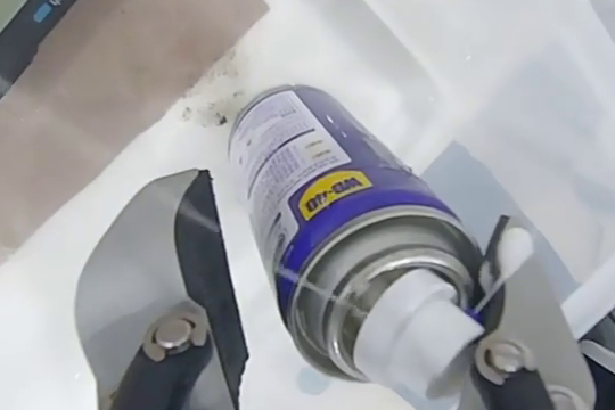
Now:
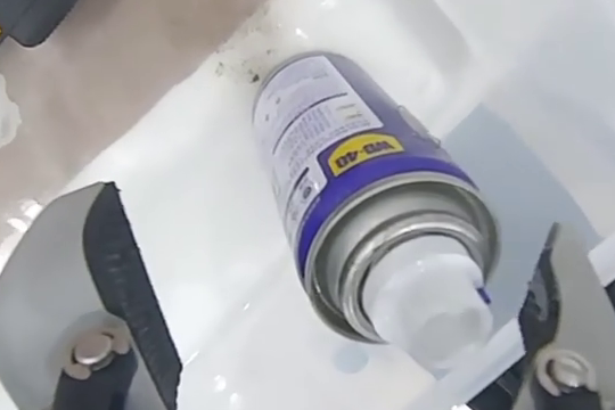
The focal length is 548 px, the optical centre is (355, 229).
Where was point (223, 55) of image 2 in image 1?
[190, 100]
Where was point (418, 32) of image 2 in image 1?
[386, 75]
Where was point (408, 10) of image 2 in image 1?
[375, 54]
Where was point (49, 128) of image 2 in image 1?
[5, 183]
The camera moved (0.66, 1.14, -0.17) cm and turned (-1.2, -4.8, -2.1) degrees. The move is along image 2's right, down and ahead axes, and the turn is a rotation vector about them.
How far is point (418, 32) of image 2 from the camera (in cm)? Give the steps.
In image 1: (386, 75)
Lens distortion: small
With the camera's turn undone = (386, 75) rotated by (1.2, 4.8, 2.1) degrees = (439, 63)
Parallax in y = 63 - 32 = 31 px
Pixels from centre = 63 - 229 = -166 px
Depth = (focal length · move down - pixels from centre · move ahead) / parallax = (548 · 1.14 - (-166) · (-0.17)) / 31 = (624.72 - 28.22) / 31 = 596.5 / 31 = 19.2 cm
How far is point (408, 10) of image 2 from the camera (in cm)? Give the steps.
In image 1: (375, 54)
Lens distortion: small
With the camera's turn undone = (375, 54) rotated by (1.2, 4.8, 2.1) degrees = (428, 42)
Parallax in y = 42 - 10 = 32 px
Pixels from centre = 42 - 229 = -187 px
Depth = (focal length · move down - pixels from centre · move ahead) / parallax = (548 · 1.14 - (-187) · (-0.17)) / 32 = (624.72 - 31.79) / 32 = 592.93 / 32 = 18.5 cm
